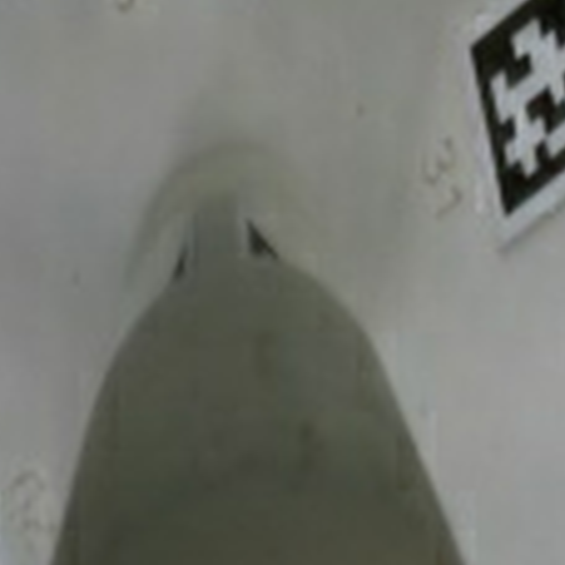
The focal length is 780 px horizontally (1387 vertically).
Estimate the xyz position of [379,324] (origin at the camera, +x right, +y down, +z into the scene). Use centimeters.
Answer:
(1.9, 0.5, 14.9)

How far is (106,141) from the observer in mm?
140

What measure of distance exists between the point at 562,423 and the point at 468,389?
0.020 m

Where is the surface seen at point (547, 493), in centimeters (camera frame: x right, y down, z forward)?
(5.3, 2.4, 15.7)

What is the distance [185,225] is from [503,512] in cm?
7.2

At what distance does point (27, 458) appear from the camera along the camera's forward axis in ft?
0.482

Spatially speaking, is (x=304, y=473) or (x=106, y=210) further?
(x=106, y=210)

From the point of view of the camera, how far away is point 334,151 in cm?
14.4

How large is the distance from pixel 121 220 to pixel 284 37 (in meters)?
0.035

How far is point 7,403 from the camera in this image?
0.145m

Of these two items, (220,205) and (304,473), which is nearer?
(304,473)

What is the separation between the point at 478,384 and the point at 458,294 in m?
0.011

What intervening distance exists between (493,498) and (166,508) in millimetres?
112

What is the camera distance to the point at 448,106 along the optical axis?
0.475 ft

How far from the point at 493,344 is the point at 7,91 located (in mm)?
94

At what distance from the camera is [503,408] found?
0.154 metres

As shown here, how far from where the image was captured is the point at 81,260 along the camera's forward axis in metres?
0.143

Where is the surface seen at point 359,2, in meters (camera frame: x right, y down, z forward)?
(0.014, -0.028, 0.141)

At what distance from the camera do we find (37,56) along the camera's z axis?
0.137 metres

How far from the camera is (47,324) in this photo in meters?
0.144
